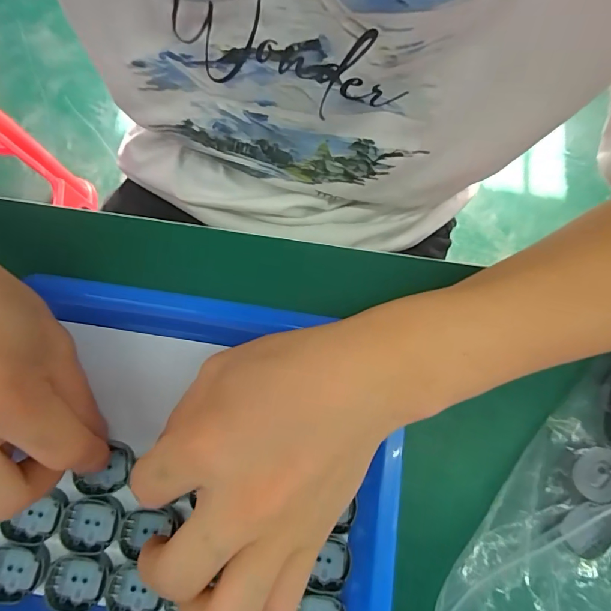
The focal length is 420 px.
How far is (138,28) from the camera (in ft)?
0.801

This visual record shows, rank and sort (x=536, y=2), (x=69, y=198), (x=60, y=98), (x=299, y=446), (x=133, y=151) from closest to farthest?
(x=299, y=446) < (x=536, y=2) < (x=133, y=151) < (x=69, y=198) < (x=60, y=98)

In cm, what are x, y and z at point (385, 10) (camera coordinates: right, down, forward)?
(3.6, -13.7, 20.0)

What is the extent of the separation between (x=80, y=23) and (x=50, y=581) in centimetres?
30.3

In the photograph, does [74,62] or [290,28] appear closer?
[290,28]

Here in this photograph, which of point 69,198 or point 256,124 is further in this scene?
point 69,198

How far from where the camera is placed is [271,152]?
1.036ft

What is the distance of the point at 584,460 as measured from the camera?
9.14 inches

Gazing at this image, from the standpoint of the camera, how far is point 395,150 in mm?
282

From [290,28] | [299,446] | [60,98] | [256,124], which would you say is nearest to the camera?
[299,446]

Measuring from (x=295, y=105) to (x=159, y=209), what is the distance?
219 mm

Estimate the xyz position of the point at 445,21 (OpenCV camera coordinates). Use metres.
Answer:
(0.064, -0.132, 0.203)

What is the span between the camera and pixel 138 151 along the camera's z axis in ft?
1.197

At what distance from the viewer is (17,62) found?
1099 mm

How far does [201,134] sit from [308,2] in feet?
0.434

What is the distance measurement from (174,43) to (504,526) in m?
0.331

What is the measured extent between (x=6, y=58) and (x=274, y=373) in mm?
1404

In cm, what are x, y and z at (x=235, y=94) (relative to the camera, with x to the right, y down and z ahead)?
(-4.8, -14.0, 27.8)

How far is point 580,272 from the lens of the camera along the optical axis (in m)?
0.195

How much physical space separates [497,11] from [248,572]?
25.4cm

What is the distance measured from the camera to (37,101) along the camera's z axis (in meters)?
1.013

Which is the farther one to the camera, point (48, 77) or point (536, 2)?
point (48, 77)

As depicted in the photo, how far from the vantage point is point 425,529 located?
23.1 centimetres
